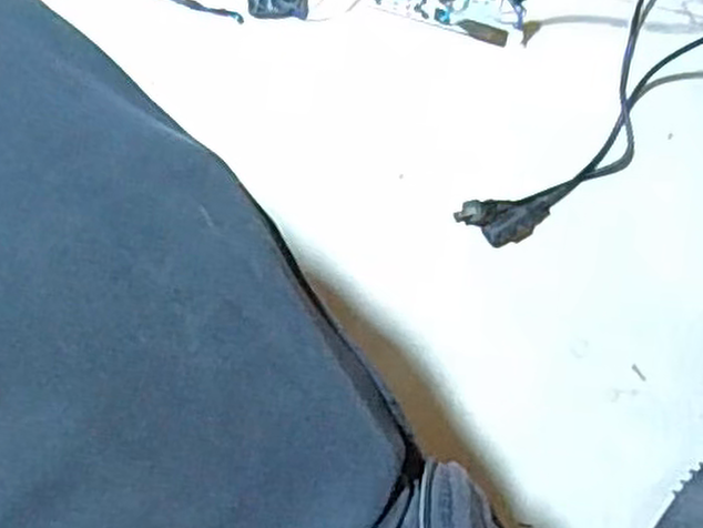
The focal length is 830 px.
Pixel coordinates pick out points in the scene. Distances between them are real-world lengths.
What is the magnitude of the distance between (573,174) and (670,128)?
0.106 meters

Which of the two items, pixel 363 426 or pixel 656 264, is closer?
pixel 363 426

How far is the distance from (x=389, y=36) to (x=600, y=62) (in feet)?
0.648

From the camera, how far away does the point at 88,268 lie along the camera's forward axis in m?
0.315

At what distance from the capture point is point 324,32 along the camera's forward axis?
2.452 feet

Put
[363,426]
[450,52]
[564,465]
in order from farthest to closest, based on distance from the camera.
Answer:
1. [564,465]
2. [450,52]
3. [363,426]

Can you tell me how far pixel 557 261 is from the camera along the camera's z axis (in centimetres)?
82.7

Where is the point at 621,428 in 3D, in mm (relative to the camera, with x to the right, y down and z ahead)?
(263, 164, 861)

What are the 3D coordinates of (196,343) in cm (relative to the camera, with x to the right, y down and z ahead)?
(-6.3, 3.2, 32.9)

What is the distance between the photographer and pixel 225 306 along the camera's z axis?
0.339 metres

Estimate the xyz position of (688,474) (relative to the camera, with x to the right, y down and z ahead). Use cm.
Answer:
(32.9, 20.9, 86.8)

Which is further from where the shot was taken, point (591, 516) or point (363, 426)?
point (591, 516)

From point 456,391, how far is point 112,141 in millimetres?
573

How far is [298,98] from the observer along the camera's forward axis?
2.485 ft

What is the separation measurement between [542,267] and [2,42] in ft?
1.971

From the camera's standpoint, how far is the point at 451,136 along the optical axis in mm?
786

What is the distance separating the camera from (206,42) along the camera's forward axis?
726mm

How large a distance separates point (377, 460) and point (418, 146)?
0.470m

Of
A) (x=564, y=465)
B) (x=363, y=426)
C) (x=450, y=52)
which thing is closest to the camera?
(x=363, y=426)

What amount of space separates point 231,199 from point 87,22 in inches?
16.24

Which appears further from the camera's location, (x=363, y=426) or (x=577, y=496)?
(x=577, y=496)

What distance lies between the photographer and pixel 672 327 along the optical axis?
2.812ft

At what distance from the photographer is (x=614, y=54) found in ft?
2.619
